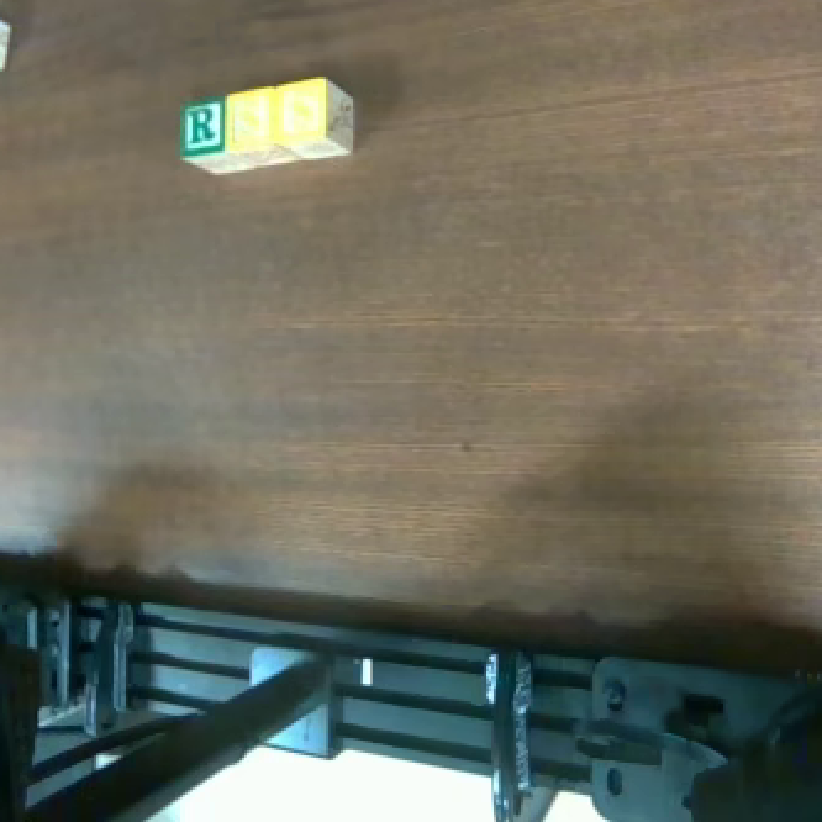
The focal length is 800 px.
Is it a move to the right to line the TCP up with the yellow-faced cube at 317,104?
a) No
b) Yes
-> a) No
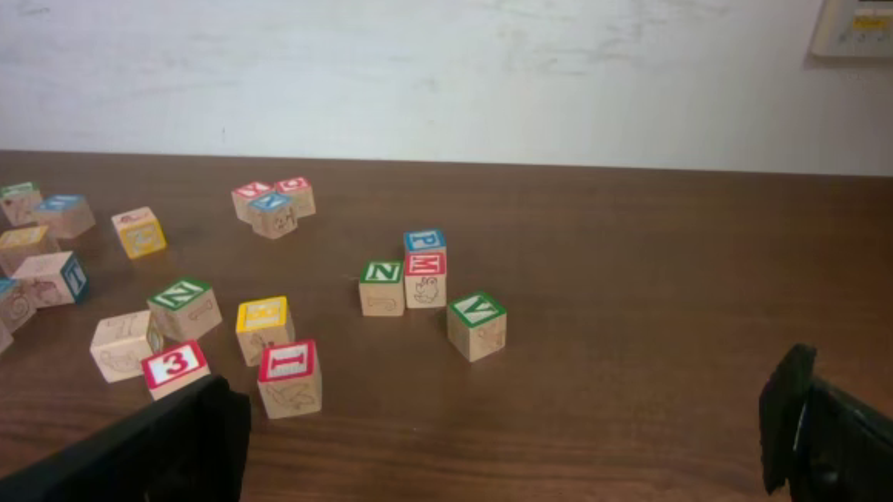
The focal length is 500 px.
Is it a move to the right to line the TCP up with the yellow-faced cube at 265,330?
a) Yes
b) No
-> b) No
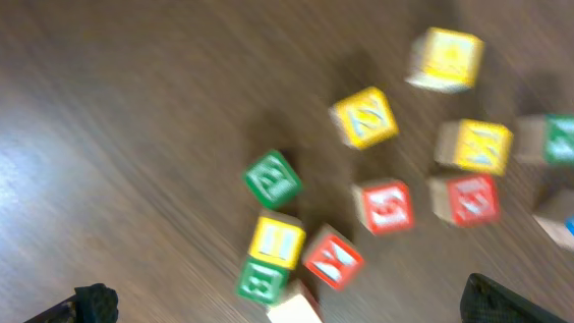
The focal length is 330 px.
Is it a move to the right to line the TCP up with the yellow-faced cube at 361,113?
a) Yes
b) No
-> a) Yes
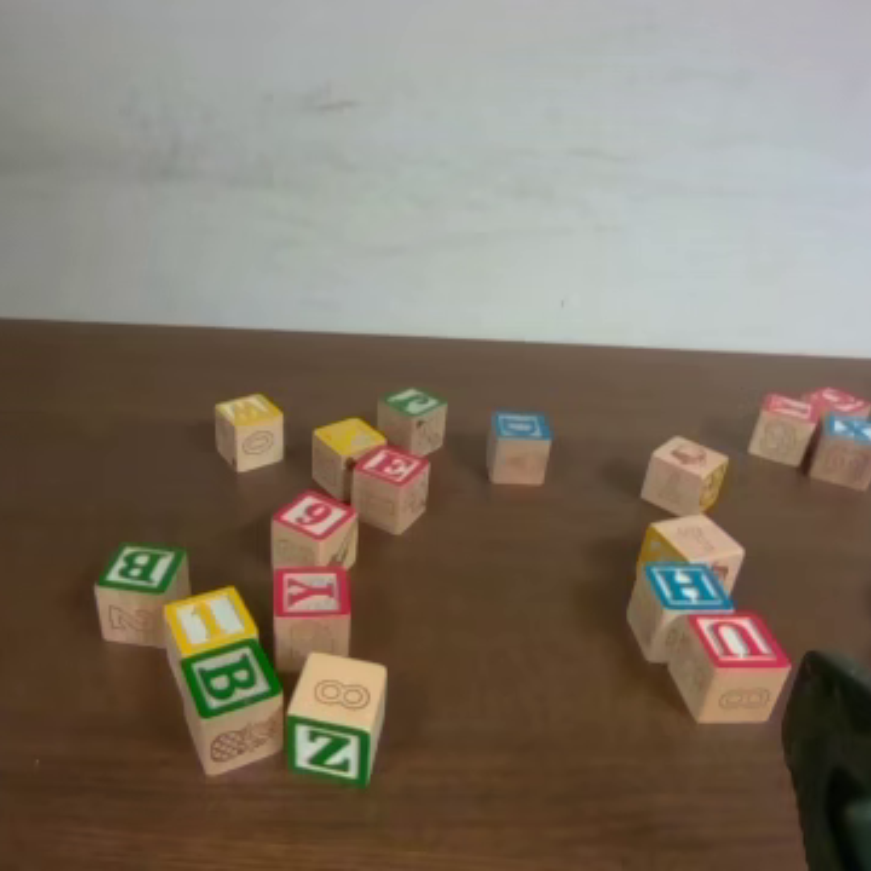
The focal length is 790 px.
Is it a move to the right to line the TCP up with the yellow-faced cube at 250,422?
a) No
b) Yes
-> a) No
